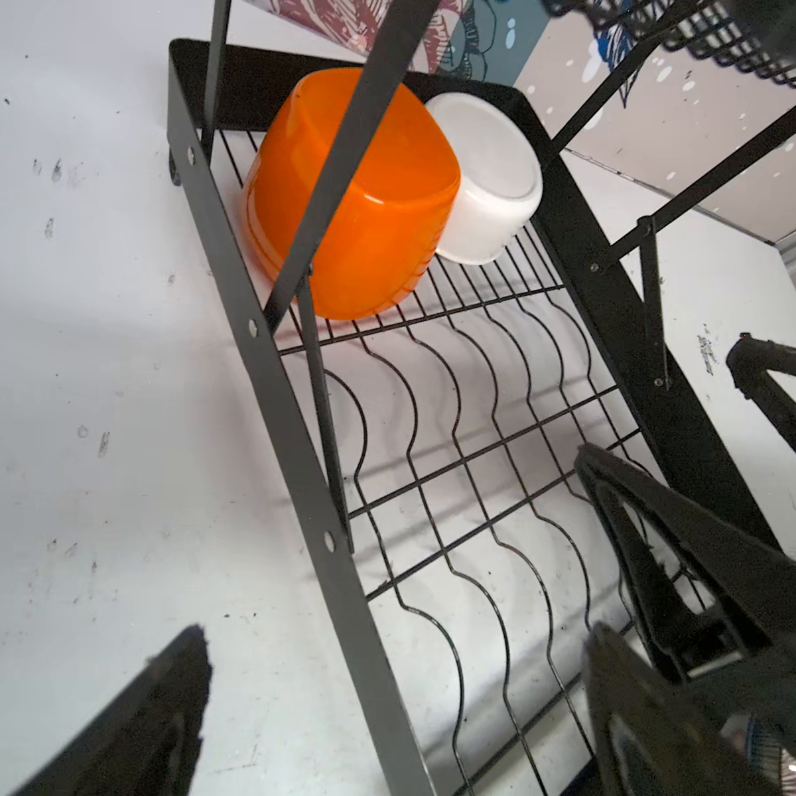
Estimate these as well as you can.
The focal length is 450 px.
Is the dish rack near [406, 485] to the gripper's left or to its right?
Right.
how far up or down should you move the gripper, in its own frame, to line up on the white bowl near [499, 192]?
Up: 6.4 cm.
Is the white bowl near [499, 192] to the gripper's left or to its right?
Right.
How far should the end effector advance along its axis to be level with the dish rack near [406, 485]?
Around 14.9 cm.
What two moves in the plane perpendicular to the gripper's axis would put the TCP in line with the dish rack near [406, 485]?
Right: 1.1 cm, down: 7.6 cm.
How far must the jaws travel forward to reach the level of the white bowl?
Around 25.3 cm.
